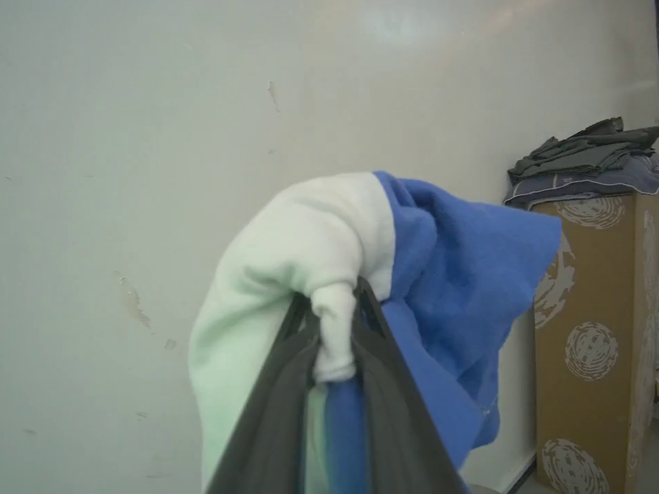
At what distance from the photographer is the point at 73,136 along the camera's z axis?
0.40m

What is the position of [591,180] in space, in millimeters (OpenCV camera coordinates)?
(665, -170, 813)

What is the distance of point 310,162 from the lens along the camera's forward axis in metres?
0.57

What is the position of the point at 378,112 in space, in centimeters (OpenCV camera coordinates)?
(9.4, -25.9, 64.3)

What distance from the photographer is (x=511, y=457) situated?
97.9 centimetres

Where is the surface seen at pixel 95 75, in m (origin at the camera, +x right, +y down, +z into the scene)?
(-0.283, -0.208, 0.407)

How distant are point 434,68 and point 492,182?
1.076 feet

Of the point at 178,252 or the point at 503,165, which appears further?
the point at 503,165

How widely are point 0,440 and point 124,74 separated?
45.4 cm

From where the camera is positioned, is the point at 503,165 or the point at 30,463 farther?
the point at 503,165

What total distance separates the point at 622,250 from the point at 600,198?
15.9 centimetres

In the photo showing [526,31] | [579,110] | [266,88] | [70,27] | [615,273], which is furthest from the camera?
[579,110]

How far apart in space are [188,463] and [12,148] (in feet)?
1.51

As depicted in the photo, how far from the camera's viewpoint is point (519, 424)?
99.7 centimetres

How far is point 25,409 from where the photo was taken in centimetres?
39.4

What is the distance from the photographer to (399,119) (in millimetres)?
674

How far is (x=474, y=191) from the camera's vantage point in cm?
81.8

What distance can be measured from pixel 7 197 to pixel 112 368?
0.763ft

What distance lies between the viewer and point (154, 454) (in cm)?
46.8

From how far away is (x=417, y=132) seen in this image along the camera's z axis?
0.70 m

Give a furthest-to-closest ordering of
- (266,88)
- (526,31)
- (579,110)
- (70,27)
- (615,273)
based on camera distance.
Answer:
(579,110) > (526,31) > (615,273) > (266,88) > (70,27)

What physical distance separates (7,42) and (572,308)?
4.047 feet

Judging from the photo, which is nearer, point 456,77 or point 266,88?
point 266,88
